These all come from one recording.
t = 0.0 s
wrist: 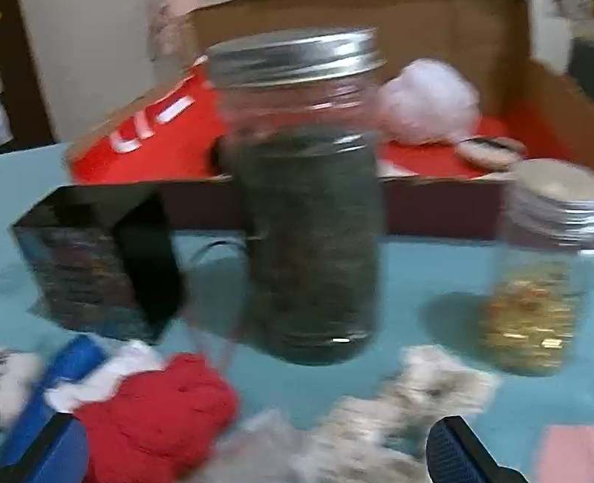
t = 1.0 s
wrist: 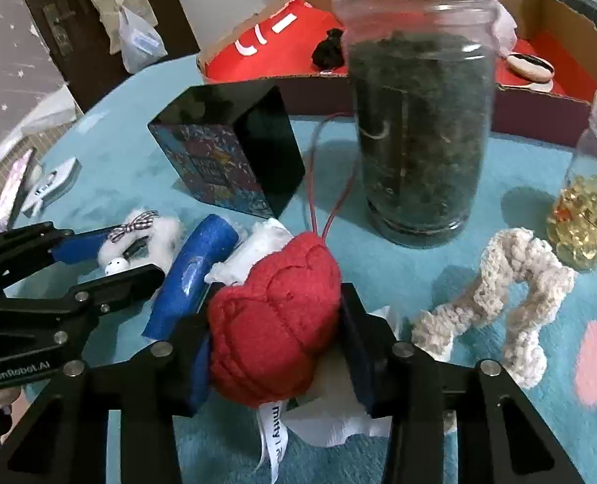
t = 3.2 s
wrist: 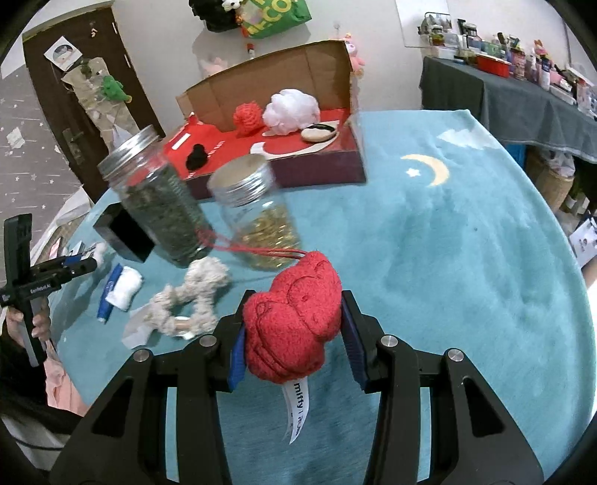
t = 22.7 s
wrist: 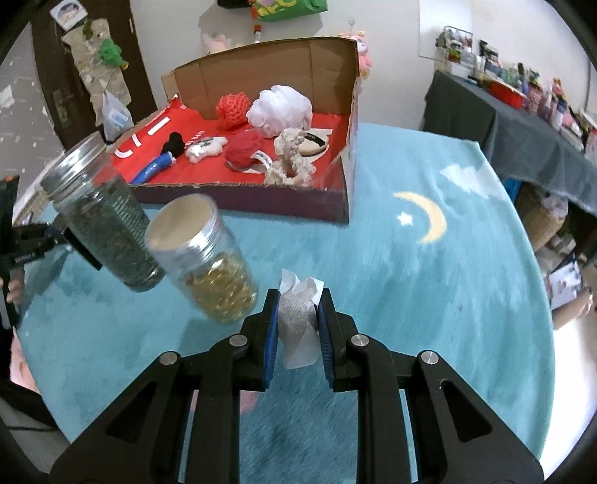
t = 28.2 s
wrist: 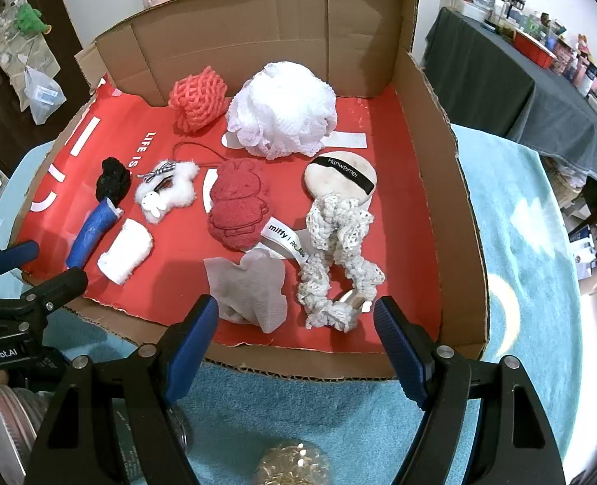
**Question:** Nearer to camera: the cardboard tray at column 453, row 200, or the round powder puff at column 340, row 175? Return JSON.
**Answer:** {"value": "cardboard tray"}

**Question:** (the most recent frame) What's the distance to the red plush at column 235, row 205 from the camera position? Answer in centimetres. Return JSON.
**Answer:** {"value_cm": 15.2}

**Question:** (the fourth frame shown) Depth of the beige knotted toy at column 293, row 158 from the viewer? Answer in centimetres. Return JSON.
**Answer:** {"value_cm": 20.7}

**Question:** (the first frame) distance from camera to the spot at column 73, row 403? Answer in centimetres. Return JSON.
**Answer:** {"value_cm": 14.5}

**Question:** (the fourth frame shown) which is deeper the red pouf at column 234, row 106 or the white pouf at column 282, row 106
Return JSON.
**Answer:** {"value": "red pouf"}

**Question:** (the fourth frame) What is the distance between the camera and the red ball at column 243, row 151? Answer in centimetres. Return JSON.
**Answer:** {"value_cm": 23.5}

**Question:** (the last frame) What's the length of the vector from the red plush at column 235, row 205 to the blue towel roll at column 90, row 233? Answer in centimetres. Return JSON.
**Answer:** {"value_cm": 14.2}

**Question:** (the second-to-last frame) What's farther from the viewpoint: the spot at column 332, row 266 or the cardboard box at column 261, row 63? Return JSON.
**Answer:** {"value": "cardboard box at column 261, row 63"}

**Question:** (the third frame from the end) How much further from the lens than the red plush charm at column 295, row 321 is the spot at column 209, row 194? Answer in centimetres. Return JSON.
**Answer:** {"value_cm": 17.8}

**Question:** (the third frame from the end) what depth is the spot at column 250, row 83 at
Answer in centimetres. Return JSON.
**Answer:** {"value_cm": 37.3}

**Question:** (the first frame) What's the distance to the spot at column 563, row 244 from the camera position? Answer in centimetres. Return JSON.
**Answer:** {"value_cm": 13.8}

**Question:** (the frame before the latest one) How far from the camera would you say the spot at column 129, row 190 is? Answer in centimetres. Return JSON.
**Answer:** {"value_cm": 13.3}

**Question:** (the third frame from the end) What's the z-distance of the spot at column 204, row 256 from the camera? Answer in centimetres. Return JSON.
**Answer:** {"value_cm": 20.5}

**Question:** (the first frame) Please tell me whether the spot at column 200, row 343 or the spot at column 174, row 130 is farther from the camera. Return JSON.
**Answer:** {"value": "spot at column 174, row 130"}

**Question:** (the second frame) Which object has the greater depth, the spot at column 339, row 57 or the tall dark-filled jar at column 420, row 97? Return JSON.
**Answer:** {"value": "spot at column 339, row 57"}

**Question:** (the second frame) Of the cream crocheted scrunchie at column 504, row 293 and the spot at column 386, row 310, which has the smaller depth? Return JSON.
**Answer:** {"value": "cream crocheted scrunchie at column 504, row 293"}

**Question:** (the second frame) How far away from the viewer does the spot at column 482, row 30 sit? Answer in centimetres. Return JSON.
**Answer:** {"value_cm": 5.9}

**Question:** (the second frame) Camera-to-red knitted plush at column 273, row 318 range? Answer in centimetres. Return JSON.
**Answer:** {"value_cm": 9.0}

